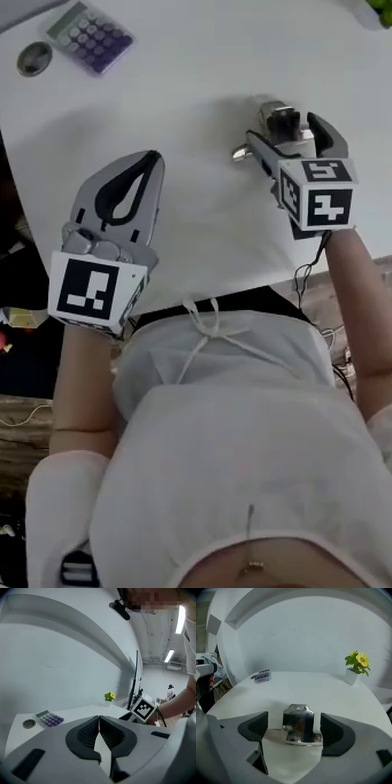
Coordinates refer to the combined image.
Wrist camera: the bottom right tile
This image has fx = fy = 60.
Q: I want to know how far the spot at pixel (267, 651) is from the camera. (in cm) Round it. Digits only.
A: 46
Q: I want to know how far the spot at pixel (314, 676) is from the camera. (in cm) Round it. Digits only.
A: 31
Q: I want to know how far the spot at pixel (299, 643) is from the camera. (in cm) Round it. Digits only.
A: 36
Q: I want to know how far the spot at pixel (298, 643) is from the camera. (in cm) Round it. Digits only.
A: 36
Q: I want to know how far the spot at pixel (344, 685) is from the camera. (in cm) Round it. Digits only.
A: 22
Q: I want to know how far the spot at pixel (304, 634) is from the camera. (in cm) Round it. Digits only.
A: 32
